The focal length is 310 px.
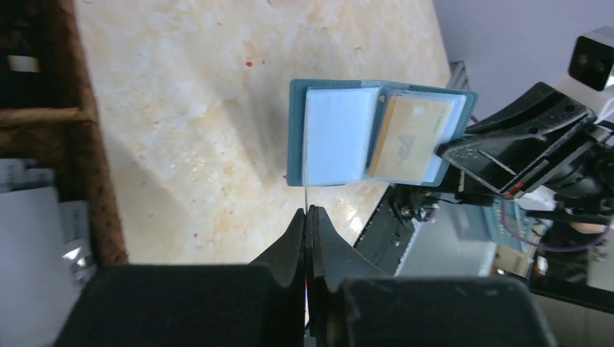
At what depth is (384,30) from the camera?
0.457m

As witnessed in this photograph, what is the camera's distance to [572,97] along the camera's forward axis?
0.928 feet

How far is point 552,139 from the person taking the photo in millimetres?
276

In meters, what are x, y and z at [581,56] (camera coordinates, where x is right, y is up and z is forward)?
(0.242, 0.105, 0.278)

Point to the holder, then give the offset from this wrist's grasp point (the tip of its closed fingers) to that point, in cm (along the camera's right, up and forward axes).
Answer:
(337,135), offset (2.1, 5.2, 12.0)

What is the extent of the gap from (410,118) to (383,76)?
21.9 cm

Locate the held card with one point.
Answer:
(305,186)

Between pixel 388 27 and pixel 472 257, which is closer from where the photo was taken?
pixel 388 27

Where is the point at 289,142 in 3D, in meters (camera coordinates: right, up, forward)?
(-0.019, 0.027, 0.273)

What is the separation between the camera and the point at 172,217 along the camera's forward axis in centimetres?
24.9

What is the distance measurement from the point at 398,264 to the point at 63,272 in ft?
1.460

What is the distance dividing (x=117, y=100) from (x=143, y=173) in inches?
2.14

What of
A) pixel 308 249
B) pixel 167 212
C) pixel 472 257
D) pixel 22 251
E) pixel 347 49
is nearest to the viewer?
pixel 308 249

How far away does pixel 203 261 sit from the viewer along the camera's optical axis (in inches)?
10.65

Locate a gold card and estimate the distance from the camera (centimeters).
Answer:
(407, 139), 27.8 centimeters

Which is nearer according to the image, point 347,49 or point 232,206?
point 232,206

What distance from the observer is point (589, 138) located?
0.875 feet

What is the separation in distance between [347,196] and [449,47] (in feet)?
1.573

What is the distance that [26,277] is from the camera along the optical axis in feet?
0.564

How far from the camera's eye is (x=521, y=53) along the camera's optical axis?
2.008 ft
